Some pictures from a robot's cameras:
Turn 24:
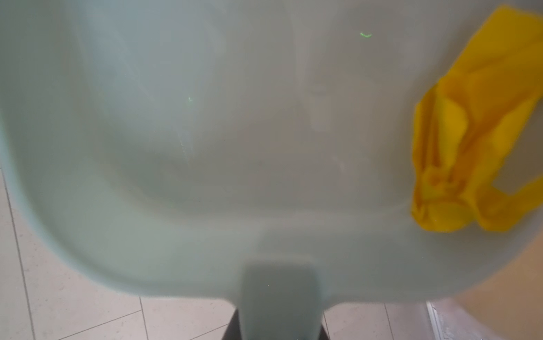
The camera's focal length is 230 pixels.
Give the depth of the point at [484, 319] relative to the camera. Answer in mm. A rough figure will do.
Maybe 305 mm.
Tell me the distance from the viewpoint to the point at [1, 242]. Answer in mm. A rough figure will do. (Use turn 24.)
Its depth is about 289 mm.
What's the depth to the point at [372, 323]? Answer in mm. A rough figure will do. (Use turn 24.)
Maybe 401 mm.
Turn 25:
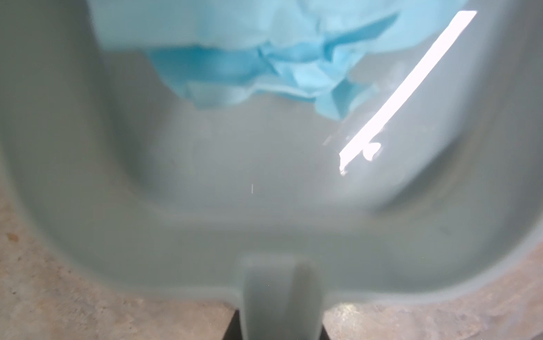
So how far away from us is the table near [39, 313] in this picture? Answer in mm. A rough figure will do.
The table near [39, 313] sits about 97 mm away.
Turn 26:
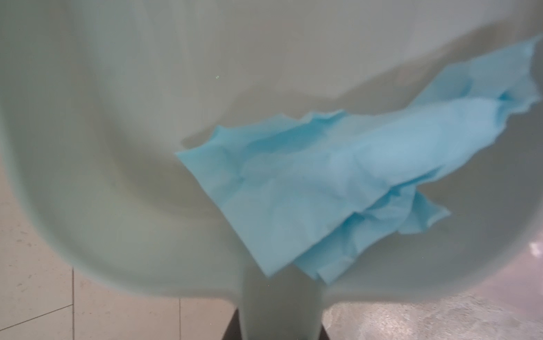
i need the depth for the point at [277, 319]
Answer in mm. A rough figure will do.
The point at [277, 319] sits about 75 mm away.
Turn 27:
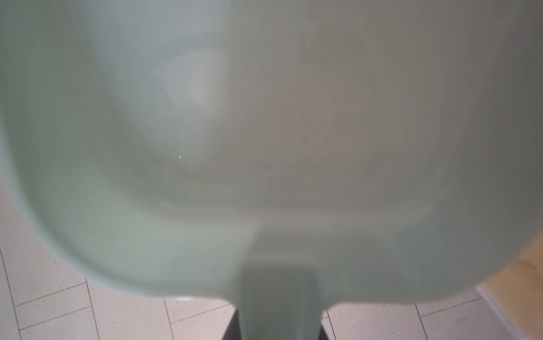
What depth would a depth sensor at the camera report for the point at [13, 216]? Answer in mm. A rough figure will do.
That's 407 mm.
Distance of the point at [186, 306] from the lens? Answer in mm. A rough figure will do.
About 381 mm from the camera.
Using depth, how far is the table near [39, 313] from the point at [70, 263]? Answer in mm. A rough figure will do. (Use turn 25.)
Around 34 mm, point to point.
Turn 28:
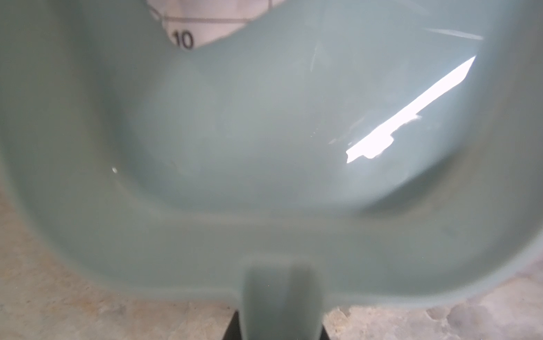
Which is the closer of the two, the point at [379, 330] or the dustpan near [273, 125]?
The dustpan near [273, 125] is nearer the lens.
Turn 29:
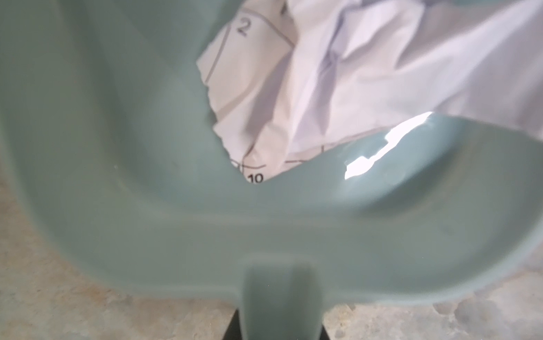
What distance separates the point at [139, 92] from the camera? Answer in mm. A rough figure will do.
Estimated at 71 mm.
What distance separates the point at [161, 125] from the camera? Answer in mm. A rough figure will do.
The point at [161, 125] sits about 75 mm away.
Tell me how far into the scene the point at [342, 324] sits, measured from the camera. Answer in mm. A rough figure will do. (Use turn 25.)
Looks like 103 mm.
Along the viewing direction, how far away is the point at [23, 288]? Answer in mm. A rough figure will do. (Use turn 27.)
Its depth is about 396 mm.
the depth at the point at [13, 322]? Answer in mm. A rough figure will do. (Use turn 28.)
I'd estimate 99 mm.
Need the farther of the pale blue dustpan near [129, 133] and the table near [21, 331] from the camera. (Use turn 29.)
That would be the table.
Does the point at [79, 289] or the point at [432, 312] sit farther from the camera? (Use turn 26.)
The point at [432, 312] lies farther out.
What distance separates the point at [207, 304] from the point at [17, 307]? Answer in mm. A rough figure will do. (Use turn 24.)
~231 mm
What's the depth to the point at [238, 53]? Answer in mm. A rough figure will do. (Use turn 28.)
I'd estimate 62 mm.
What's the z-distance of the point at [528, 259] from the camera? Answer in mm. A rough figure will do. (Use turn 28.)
Depth: 82 mm.
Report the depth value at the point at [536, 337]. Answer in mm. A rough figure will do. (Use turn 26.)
Close to 266 mm.
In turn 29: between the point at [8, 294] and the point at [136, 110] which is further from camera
Farther: the point at [8, 294]
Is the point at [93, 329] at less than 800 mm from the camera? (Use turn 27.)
Yes
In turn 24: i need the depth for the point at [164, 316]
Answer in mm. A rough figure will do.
Estimated at 325 mm.
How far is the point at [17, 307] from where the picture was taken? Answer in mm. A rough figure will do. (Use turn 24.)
Close to 288 mm.
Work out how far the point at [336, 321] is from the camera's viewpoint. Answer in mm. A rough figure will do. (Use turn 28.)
I'd say 96 mm.
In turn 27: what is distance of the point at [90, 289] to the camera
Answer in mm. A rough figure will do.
The depth is 391 mm.
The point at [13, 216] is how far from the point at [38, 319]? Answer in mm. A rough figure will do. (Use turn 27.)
Looks like 171 mm.
